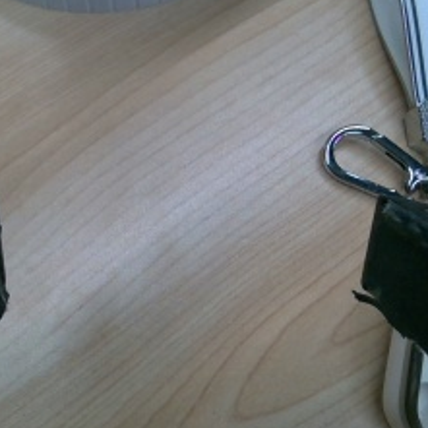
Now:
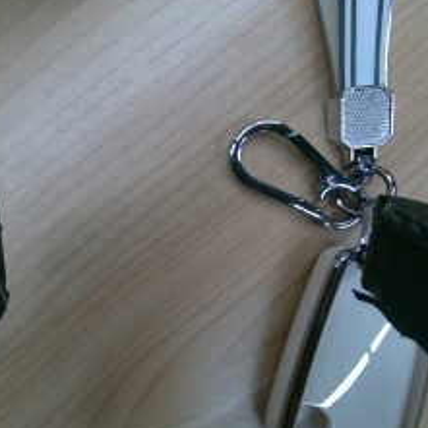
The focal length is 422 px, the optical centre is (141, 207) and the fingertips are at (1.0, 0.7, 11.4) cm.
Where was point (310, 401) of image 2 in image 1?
out of view
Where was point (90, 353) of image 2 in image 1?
[199, 324]
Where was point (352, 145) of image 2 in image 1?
out of view
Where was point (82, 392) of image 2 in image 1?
[191, 363]
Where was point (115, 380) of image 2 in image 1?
[224, 353]
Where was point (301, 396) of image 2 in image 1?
[420, 372]
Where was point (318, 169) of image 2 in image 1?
[405, 167]
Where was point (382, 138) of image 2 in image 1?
out of view
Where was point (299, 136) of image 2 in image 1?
[384, 138]
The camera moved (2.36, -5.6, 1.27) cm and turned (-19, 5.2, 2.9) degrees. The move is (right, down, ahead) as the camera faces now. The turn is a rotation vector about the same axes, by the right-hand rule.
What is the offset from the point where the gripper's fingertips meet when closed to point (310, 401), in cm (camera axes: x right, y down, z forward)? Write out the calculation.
Match in image 1: out of view, so can't triangulate
Depth ≈ 12.7 cm
Right of the camera = (x - centre x) * depth / focal length = (310 - 141) * 12.7 / 422 = 5.1 cm
Down from the camera = (y - centre y) * depth / focal length = (401 - 207) * 12.7 / 422 = 5.8 cm
Offset = (right, down, depth) - fingertips = (5.1, 5.8, 12.7) - (1.0, 0.7, 11.4) = (4.1, 5.1, 1.3) cm
Between the fingers? no
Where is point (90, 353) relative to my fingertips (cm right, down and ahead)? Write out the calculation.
Match in image 1: (199, 324)
Lens distortion: small
Corrected for the turn = (199, 324) rotated by (19, -5.2, -2.9) degrees = (161, 179)
Parallax in y = 179 - 353 = -174 px
Pixels from centre = 179 - 207 = -28 px
Depth = (focal length * move down - pixels from centre * move ahead) / parallax = (422 * (-5.6) - (-28) * 1.27) / (-174) = (-2363.2 - (-35.56)) / (-174) = -2327.64 / (-174) = 13.4 cm
Right of the camera = (x - centre x) * depth / focal length = (90 - 141) * 13.4 / 422 = -1.6 cm
Down from the camera = (y - centre y) * depth / focal length = (353 - 207) * 13.4 / 422 = 4.6 cm
Offset = (right, down, depth) - fingertips = (-1.6, 4.6, 13.4) - (1.0, 0.7, 11.4) = (-2.6, 3.9, 2.0) cm
Between the fingers? no
